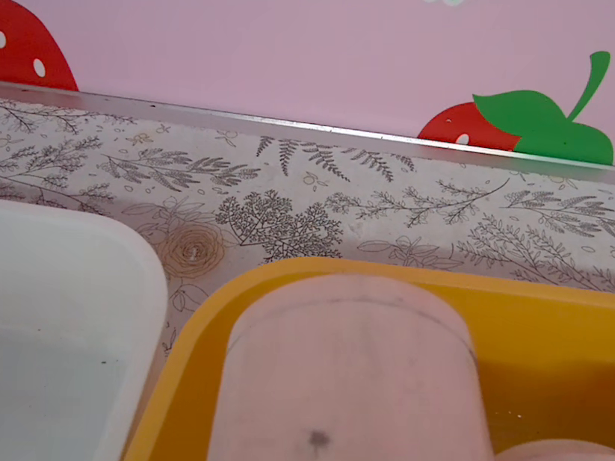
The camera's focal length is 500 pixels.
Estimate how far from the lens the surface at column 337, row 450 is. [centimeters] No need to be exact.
8

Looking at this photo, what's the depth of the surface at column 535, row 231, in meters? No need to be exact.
0.31

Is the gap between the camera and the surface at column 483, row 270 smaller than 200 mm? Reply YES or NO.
NO

